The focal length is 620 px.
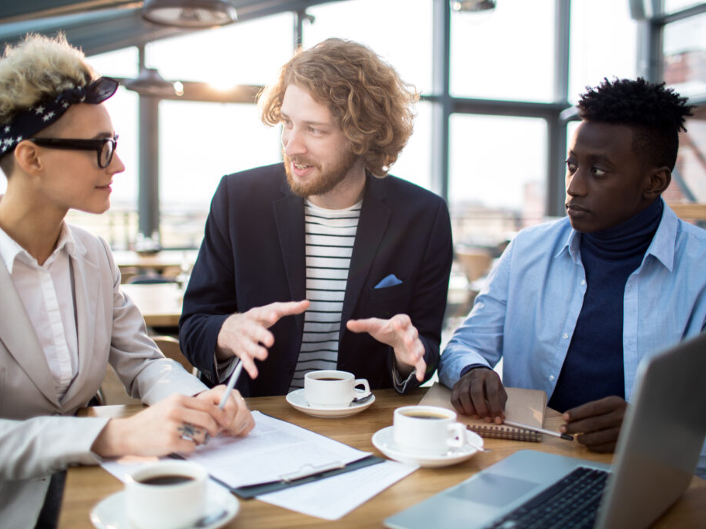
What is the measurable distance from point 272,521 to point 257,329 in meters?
0.44

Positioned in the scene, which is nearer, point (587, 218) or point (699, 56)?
point (587, 218)

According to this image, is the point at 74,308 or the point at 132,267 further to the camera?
the point at 132,267

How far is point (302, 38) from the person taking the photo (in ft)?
22.0

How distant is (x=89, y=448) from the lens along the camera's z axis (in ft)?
3.34

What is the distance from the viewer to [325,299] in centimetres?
179

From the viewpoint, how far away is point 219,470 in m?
1.02

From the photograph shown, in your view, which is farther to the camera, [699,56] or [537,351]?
[699,56]

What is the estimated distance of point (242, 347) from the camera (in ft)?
4.15

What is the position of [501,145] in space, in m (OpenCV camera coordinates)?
(1.85, -1.48, 7.68)

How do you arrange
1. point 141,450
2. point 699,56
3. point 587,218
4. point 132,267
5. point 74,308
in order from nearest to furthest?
point 141,450
point 74,308
point 587,218
point 132,267
point 699,56

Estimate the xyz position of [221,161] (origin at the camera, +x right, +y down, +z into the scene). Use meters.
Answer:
(-1.39, -1.09, 6.50)

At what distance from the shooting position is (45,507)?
132cm

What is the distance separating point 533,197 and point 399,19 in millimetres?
2776

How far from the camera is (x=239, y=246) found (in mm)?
1769

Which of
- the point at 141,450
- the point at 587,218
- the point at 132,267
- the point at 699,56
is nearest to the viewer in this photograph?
the point at 141,450

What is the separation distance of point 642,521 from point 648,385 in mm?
262

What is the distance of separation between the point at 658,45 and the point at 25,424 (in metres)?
7.75

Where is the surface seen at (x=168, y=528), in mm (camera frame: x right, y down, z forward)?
(-235, 336, 783)

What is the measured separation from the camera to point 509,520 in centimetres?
87

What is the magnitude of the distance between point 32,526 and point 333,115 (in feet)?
4.10

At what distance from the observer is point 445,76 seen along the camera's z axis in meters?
7.19

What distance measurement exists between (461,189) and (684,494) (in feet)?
21.8
